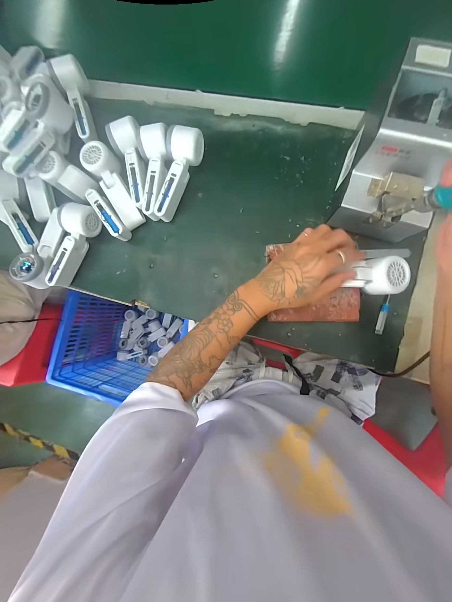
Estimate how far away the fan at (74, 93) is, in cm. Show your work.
Edges: (61, 55), (95, 140)
Physical span ≈ 18.0 cm
Span in pixels = sqrt((95 - 61)^2 + (140 - 55)^2) = 92 px
Focal length ≈ 220 px
Distance from the camera = focal length * physical span / span in pixels = 220 * 18.0 / 92 = 43.0 cm
